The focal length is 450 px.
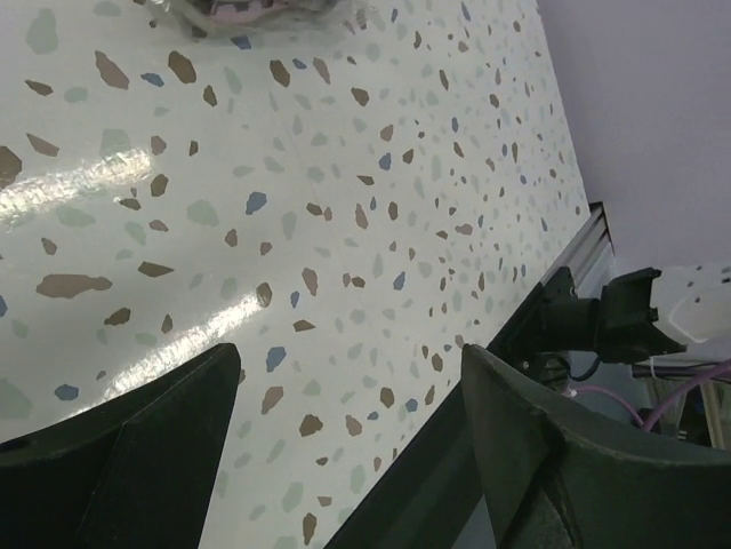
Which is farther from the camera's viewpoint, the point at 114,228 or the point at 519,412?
the point at 114,228

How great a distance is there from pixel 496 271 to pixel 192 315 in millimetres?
341

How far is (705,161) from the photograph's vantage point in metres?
0.619

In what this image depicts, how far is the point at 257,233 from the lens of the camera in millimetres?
290

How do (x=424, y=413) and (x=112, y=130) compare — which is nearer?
(x=112, y=130)

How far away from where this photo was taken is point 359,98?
0.362 meters

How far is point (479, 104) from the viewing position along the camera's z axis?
494mm

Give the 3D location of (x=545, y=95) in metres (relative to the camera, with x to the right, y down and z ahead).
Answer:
(0.242, -0.256, 0.620)

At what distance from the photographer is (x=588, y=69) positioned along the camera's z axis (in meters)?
0.645

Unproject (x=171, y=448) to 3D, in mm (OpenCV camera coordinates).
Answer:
(-44, 37, 97)

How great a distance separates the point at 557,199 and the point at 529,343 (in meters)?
0.233

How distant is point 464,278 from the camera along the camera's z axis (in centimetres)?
45.1

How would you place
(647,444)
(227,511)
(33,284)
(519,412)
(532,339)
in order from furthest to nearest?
(532,339)
(227,511)
(33,284)
(519,412)
(647,444)

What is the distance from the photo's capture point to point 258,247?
290 mm

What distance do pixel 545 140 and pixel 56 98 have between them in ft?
1.849

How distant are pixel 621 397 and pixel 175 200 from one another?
28.53 inches

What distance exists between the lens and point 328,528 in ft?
1.033
